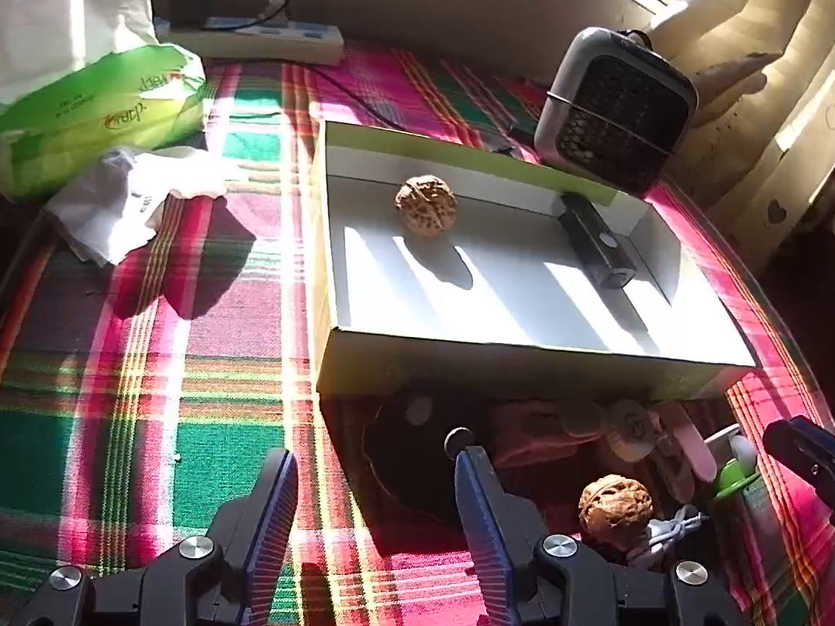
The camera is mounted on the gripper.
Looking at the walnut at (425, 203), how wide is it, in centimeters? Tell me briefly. For the walnut at (425, 203), the width is 2.8cm.
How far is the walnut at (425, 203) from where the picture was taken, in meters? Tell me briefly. Seen from the camera, the walnut at (425, 203) lies at a depth of 0.212m.
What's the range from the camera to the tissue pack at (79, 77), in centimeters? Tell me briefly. The estimated depth of the tissue pack at (79, 77) from the camera is 18.2cm.
